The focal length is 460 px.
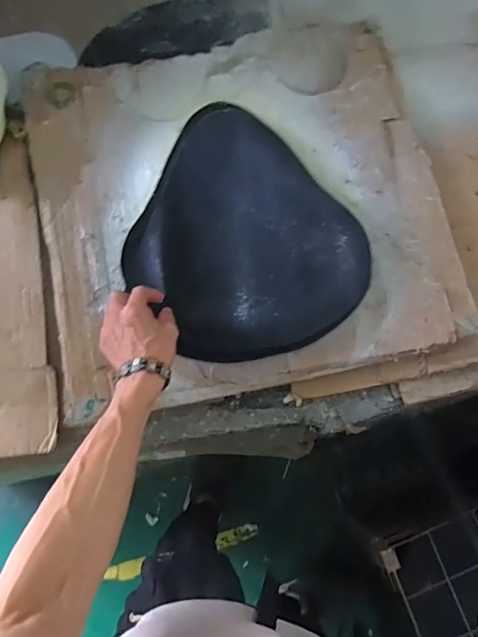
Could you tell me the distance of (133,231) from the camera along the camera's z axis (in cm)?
67.2

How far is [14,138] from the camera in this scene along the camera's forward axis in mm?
675

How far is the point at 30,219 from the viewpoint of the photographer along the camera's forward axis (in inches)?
26.70

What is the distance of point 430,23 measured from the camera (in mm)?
789

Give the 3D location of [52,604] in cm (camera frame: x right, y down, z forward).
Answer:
(-14.0, 21.5, 34.6)

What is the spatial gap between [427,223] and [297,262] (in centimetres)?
20.6

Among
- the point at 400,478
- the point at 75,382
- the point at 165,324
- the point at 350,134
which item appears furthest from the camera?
the point at 400,478

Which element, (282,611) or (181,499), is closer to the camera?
(282,611)

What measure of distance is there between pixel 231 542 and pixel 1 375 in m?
0.911

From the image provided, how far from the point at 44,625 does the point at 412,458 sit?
1.157 meters

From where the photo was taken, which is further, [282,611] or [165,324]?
[282,611]

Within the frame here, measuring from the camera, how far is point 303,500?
1.342 meters

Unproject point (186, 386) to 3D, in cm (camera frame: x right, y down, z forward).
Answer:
(-7.5, 9.7, 66.4)

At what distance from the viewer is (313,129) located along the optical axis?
71.3 centimetres

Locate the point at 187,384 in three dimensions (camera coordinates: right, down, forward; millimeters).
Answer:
(-74, 95, 664)

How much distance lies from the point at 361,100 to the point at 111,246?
448 millimetres

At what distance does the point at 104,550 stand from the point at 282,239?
0.444m

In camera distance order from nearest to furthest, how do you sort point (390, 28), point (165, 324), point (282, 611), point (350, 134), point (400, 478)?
point (165, 324) < point (350, 134) < point (390, 28) < point (282, 611) < point (400, 478)

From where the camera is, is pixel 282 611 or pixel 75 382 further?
pixel 282 611

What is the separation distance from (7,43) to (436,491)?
1.368m

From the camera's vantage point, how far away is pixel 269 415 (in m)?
0.700

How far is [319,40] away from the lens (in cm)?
73.6

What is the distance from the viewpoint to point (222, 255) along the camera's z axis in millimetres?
654
